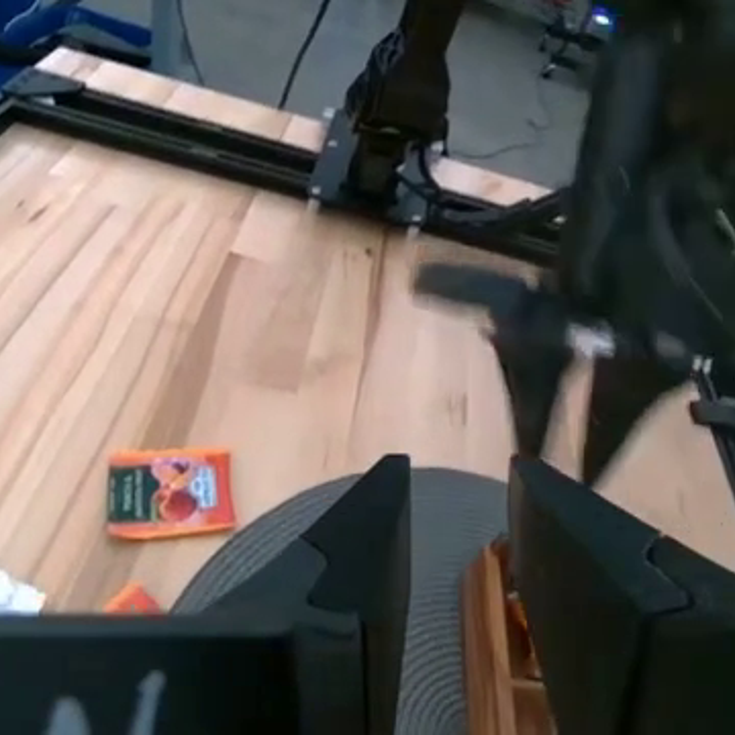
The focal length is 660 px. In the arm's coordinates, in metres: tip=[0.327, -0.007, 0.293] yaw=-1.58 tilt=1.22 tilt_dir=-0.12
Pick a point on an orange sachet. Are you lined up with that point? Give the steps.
Orange sachet: at (172, 482)
Where the gripper would land if lowered straight down: below the image
Gap right in the image ~ -0.088 m
Gap up in the image ~ 0.204 m
Image right, in the arm's axes = (cos(yaw), sin(yaw)) = (cos(-1.58), sin(-1.58)) = (-0.009, -1.000)
Image up, in the arm's axes = (-sin(yaw), cos(yaw)) = (1.000, -0.009)
Move = gap right * image right + gap up * image up = -0.088 * (-0.009, -1.000) + 0.204 * (1.000, -0.009) = (0.205, 0.086) m
New position = tip + move = (0.327, -0.007) + (0.205, 0.086) = (0.532, 0.079) m
Distance to move = sqrt(0.205**2 + 0.086**2) = 0.222 m
Lined up (within 0.02 m)? 0.222 >= 0.02, so no
